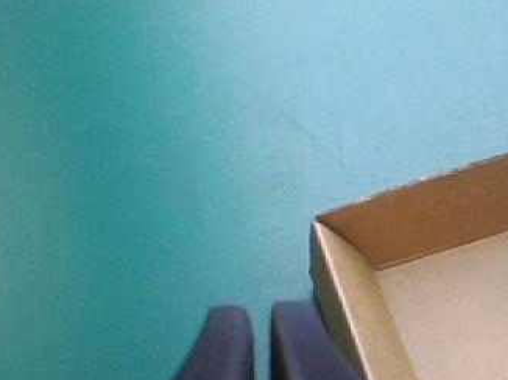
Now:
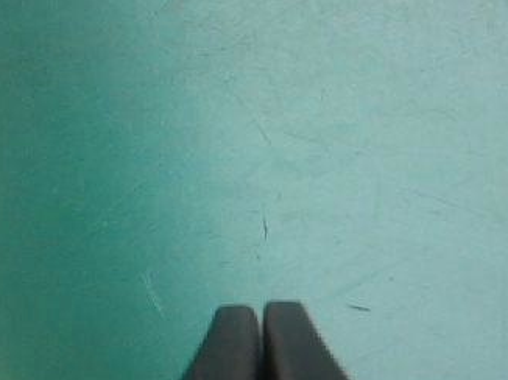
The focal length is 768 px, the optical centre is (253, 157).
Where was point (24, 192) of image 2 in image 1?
out of view
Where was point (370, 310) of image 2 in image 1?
out of view
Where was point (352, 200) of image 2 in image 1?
out of view
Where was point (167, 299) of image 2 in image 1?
out of view
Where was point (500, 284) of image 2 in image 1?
out of view
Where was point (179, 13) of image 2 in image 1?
out of view
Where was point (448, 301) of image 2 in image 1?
out of view
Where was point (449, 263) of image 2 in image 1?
out of view
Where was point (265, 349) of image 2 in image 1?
on the gripper
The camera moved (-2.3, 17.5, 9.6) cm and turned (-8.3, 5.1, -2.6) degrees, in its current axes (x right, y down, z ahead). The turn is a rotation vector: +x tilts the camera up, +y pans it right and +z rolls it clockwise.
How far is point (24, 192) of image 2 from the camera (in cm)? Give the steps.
Same point in image 1: out of view, so can't triangulate
Depth by eye ~ 32.9 cm
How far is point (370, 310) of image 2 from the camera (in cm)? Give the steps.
Same point in image 1: out of view, so can't triangulate
Depth by eye ~ 31.6 cm
